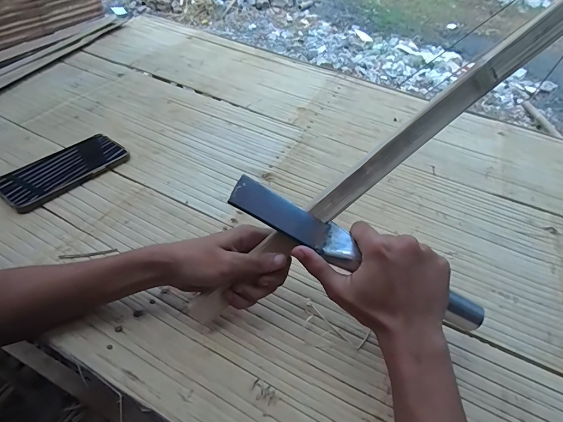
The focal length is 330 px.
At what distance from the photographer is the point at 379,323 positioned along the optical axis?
0.275 metres

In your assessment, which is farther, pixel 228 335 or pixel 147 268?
pixel 228 335

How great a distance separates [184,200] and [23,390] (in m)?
0.922

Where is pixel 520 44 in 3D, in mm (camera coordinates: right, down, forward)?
(225, -157, 321)

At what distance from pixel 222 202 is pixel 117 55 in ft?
1.810

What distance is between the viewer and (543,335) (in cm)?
36.4

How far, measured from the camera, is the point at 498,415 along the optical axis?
0.985ft

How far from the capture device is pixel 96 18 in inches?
32.26

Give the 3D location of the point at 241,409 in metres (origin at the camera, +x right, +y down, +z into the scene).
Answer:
(-0.035, 0.173, 0.277)

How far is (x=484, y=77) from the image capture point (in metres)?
0.319

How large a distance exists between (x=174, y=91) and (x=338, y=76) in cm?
38.3

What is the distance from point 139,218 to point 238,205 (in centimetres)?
20.5

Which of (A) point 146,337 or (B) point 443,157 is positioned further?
(B) point 443,157

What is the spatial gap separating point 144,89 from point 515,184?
2.323ft

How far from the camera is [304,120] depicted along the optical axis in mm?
642

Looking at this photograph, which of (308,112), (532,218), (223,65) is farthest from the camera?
(223,65)

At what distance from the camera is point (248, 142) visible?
577 millimetres

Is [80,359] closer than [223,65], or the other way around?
[80,359]

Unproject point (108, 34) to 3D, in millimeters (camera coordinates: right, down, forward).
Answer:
(-424, -432, 798)

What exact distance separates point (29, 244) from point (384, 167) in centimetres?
41.0

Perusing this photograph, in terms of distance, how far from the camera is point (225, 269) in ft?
0.926

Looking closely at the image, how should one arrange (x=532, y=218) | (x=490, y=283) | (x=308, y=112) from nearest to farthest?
(x=490, y=283) < (x=532, y=218) < (x=308, y=112)

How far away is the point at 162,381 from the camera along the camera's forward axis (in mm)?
285
